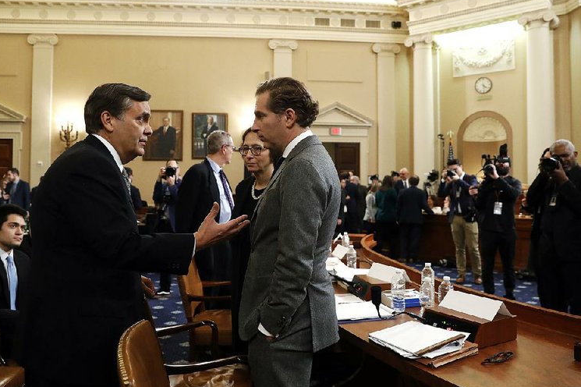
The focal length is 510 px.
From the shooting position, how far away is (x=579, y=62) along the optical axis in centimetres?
1096

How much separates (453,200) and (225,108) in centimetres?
722

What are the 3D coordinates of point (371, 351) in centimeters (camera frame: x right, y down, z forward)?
(29, 56, 178)

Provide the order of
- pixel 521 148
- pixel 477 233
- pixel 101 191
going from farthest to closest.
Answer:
pixel 521 148
pixel 477 233
pixel 101 191

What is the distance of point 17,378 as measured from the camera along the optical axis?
89.5 inches

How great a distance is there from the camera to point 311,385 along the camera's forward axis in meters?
2.78

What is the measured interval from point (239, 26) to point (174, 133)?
3098mm

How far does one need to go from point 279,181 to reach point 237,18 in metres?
11.8

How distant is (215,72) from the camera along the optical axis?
1255 centimetres

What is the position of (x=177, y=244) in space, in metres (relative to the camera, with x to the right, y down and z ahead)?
(-0.38, 0.17, 1.71)

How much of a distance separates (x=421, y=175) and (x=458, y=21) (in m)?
3.71

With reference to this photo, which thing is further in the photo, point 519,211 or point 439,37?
point 439,37

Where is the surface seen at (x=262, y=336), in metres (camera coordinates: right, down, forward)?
(-0.09, 0.45, 1.59)

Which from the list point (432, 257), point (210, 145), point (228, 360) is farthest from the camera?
point (432, 257)

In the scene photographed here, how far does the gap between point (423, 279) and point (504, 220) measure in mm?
3432

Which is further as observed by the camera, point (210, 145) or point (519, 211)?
point (519, 211)

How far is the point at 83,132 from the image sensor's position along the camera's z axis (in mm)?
12085

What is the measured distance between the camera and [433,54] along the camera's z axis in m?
12.8

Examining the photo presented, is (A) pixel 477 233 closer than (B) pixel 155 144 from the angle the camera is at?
Yes

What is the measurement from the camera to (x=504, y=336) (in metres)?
1.82

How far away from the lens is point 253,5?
12.4 metres

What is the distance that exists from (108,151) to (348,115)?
11.4 metres

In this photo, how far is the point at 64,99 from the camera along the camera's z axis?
12180 mm
